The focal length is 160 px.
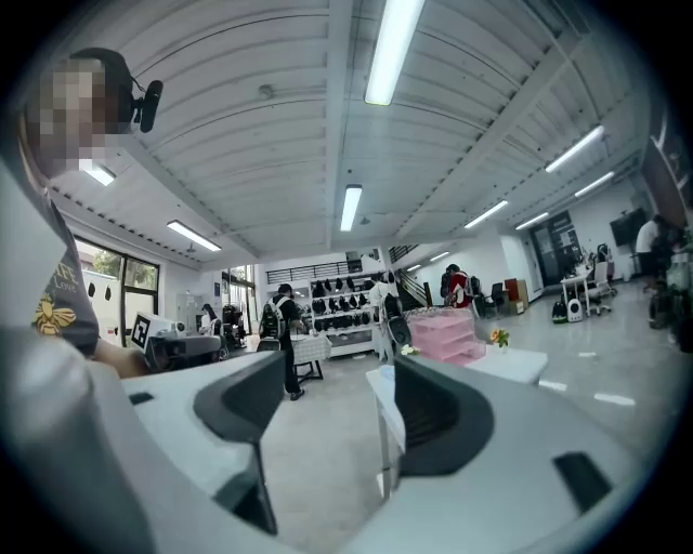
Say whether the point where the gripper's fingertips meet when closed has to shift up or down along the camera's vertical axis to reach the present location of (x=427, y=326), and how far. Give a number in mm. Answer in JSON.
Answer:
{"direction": "down", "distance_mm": 217}

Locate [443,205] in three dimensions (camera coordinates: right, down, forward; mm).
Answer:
(2220, -1498, 2937)

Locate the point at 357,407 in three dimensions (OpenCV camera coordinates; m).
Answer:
(0.231, 1.521, 1.584)

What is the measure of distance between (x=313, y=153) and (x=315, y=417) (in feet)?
9.751

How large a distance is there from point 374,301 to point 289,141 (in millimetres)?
2619

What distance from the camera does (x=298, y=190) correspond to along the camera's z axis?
2.153 m

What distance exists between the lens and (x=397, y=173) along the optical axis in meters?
2.041

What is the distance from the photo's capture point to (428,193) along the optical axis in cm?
252.8

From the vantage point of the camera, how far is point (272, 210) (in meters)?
2.482

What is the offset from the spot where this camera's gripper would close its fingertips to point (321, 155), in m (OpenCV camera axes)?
(-0.185, -1.434, 1.507)

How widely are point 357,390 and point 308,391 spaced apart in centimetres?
74.9

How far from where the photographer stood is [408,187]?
238.0 cm

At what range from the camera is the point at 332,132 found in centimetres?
119.2

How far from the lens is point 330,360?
3397 mm

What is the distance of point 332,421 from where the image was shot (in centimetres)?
138.8

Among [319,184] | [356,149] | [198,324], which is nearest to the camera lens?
[356,149]

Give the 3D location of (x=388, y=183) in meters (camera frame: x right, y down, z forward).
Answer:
(0.767, -1.417, 2.243)

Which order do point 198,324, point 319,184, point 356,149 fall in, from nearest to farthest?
1. point 356,149
2. point 319,184
3. point 198,324

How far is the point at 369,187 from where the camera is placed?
90.81 inches

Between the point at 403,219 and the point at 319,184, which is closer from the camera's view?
the point at 319,184

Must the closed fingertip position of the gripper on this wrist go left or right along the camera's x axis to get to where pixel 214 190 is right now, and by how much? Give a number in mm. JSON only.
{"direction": "left", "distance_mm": 1639}

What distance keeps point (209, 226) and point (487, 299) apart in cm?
758.9

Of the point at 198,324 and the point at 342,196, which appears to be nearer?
the point at 342,196

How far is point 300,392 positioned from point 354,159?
3213 mm

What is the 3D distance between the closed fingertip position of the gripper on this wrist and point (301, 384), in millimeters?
2906

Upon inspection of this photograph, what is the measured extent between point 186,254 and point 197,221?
1933 mm

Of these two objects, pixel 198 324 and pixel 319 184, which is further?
pixel 198 324
